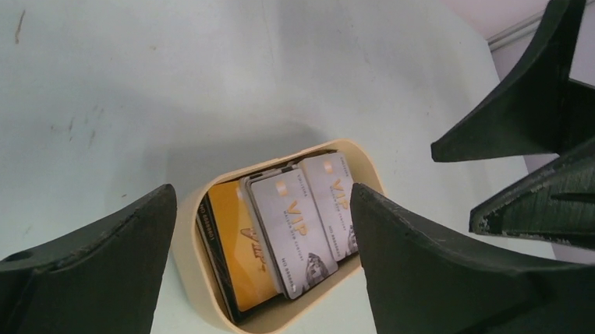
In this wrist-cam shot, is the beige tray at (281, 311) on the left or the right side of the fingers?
right
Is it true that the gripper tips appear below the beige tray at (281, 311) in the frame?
no
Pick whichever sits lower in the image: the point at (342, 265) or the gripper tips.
the point at (342, 265)
